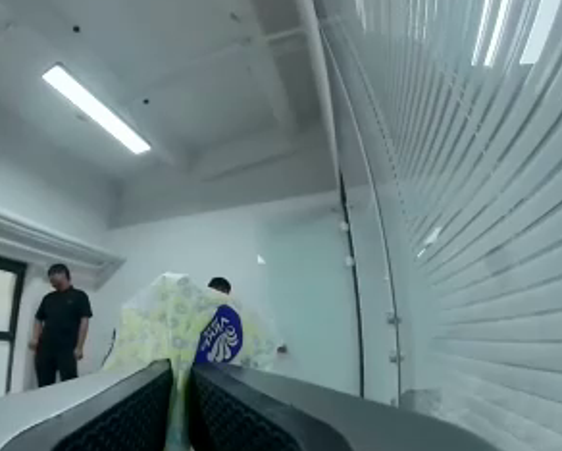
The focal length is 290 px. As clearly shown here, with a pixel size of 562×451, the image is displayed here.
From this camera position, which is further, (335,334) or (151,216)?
(151,216)

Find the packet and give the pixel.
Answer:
[178, 318]

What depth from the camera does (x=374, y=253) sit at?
1.445 metres

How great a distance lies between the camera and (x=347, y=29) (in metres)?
0.827

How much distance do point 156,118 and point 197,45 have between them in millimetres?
1095

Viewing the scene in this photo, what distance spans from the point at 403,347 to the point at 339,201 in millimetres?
2477

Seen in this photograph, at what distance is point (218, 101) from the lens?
300.7 cm

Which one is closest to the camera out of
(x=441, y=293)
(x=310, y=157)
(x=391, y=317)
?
(x=441, y=293)

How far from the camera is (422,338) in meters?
0.605

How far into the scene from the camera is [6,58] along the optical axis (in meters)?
1.605

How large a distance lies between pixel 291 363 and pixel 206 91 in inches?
112.31

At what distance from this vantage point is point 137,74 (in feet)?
7.733

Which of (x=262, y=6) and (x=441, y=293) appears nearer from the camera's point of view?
(x=441, y=293)

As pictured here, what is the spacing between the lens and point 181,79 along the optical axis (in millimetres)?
2582

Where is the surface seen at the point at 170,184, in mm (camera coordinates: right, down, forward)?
(-1475, -569, 3708)

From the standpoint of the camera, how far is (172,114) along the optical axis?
301.5 cm

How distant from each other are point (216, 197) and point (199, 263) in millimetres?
834

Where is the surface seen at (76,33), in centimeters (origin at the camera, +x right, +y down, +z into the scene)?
(-160.9, -166.5, 174.4)
